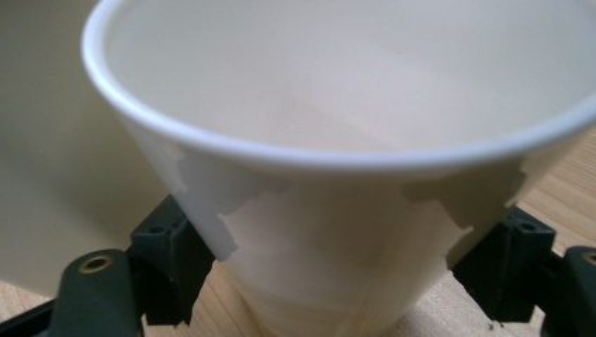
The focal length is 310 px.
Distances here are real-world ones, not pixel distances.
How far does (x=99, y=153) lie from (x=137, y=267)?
1.29 inches

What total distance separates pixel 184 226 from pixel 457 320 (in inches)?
4.01

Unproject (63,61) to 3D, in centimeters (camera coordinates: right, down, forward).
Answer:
(-4.7, -2.2, 6.1)

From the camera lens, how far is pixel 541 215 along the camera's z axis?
13.5cm

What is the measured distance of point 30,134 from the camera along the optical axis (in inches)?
2.55

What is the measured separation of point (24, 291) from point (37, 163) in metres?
0.09

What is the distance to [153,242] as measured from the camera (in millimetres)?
66

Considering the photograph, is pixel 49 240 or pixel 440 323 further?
pixel 440 323

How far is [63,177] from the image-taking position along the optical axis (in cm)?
7.4

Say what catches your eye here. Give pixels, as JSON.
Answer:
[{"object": "open white cup", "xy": [338, 174]}]

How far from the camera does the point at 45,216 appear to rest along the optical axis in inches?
3.06

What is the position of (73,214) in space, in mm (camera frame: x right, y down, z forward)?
(-60, 12, 82)

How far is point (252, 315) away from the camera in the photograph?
11.4cm

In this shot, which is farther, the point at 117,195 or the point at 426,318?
the point at 426,318

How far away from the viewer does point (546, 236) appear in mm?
65

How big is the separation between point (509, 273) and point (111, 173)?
0.339 feet

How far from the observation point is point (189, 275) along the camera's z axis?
7.3 cm

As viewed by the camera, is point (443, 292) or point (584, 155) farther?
point (584, 155)
